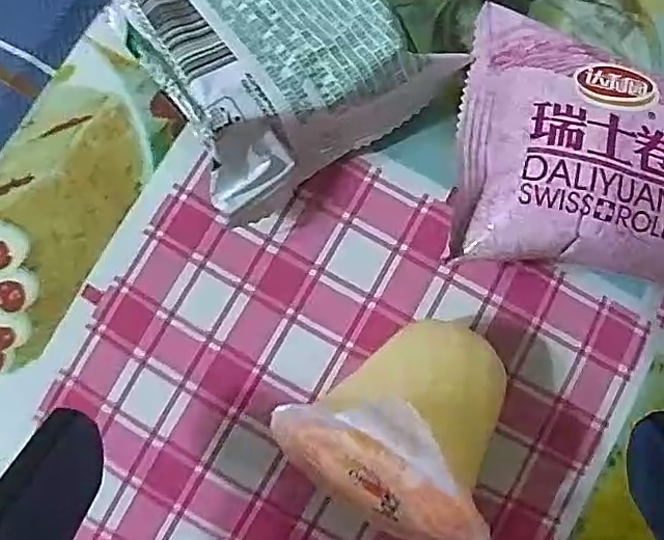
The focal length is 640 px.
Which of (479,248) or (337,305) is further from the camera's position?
(337,305)

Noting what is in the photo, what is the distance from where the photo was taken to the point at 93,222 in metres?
0.151

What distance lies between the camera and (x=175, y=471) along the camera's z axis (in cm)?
14.0

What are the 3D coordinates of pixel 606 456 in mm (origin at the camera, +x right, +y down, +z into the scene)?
(68, 47, 145)

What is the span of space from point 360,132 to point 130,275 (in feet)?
0.213

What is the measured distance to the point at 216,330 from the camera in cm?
14.7

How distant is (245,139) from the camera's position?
0.132 m

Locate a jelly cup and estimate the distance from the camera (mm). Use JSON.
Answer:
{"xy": [394, 447], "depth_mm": 101}

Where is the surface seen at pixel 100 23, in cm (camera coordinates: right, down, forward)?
(-6.6, -6.8, 16.2)

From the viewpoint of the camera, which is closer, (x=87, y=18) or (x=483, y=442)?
(x=483, y=442)

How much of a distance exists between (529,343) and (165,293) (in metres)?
0.088

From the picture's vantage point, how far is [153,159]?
0.155 meters

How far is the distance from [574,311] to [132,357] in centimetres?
10.8

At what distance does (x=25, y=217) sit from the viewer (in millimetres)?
151

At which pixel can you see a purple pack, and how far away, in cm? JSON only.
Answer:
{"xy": [623, 177], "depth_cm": 12.2}

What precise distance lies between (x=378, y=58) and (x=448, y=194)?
4.0 cm

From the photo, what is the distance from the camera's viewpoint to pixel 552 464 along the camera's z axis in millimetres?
144

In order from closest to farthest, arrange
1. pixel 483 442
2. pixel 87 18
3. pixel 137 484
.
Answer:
pixel 483 442 → pixel 137 484 → pixel 87 18

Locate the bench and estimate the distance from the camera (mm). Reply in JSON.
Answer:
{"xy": [276, 258], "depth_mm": 151}

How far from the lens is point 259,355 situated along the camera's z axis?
0.481ft
